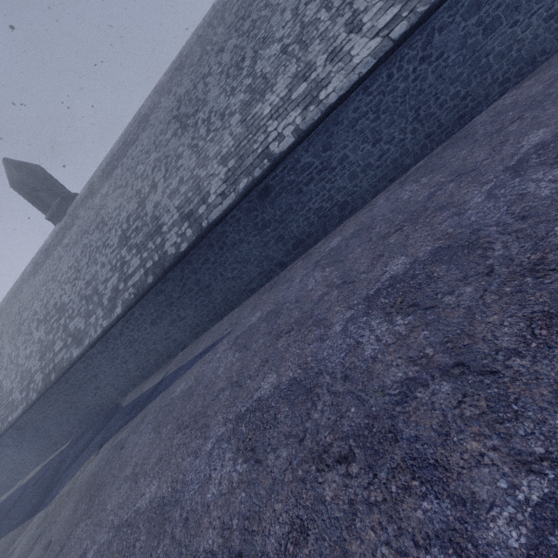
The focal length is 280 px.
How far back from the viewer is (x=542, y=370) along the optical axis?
2.46m

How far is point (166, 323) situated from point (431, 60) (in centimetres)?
1200

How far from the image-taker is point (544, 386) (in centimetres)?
237

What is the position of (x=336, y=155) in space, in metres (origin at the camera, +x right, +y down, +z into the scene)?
(1.68, -3.64, 8.23)

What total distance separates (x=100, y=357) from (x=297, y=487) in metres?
12.3

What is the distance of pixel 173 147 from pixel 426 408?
12297 millimetres

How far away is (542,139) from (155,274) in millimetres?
10890

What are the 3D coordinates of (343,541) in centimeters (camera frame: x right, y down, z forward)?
(61, 245, 260)

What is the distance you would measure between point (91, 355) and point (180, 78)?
42.7ft

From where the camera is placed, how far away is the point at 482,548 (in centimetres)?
197

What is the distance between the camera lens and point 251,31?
9.99 metres

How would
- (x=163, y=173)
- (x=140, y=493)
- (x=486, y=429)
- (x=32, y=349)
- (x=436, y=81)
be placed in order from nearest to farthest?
(x=486, y=429)
(x=140, y=493)
(x=436, y=81)
(x=163, y=173)
(x=32, y=349)

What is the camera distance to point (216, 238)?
31.6ft

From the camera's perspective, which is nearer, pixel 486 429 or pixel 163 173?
pixel 486 429

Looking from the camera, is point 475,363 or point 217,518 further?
point 217,518

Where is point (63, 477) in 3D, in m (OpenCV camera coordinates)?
(-8.57, 7.88, 11.08)

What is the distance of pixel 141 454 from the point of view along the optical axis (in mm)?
7273

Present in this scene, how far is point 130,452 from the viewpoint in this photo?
7.91 m

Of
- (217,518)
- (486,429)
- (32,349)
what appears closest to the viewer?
(486,429)

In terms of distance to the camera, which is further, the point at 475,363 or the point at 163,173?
the point at 163,173

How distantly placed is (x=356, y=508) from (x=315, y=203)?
7722 millimetres

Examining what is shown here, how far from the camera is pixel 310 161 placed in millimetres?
8344

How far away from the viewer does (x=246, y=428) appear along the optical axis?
4.90 metres
